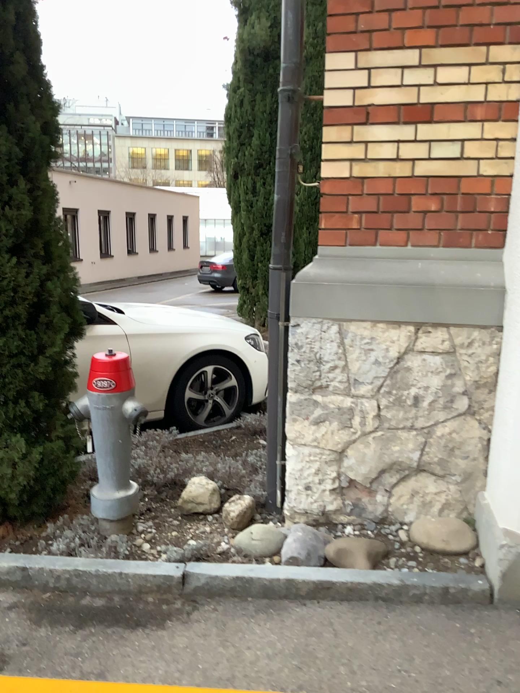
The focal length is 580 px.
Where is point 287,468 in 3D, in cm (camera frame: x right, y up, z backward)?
(13, -59, -262)

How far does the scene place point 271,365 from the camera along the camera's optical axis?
2826mm

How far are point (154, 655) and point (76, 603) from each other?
465mm

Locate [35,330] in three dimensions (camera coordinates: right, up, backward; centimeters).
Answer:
(-104, 4, -268)

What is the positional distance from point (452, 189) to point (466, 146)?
0.17 metres

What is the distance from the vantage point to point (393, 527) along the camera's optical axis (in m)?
2.56

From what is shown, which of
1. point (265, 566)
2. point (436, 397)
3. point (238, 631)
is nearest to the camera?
point (238, 631)

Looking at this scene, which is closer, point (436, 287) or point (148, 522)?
point (436, 287)

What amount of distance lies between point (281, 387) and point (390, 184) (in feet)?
3.49

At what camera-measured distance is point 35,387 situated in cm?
271

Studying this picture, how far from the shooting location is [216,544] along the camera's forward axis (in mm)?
2643

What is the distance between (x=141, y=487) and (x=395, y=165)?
7.25 feet

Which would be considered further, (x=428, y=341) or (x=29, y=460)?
(x=29, y=460)

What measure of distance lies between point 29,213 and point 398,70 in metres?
1.69

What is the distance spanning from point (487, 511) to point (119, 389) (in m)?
1.63

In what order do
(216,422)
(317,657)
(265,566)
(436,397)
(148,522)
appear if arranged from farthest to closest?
(216,422)
(148,522)
(436,397)
(265,566)
(317,657)

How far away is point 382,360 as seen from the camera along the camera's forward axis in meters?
2.45

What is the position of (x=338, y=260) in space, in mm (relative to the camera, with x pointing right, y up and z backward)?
(343, 340, -2477)

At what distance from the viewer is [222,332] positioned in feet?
15.1

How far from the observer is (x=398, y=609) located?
2094 mm

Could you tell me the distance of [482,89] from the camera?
2.27m

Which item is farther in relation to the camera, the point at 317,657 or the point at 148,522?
the point at 148,522

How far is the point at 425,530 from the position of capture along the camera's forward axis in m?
2.41
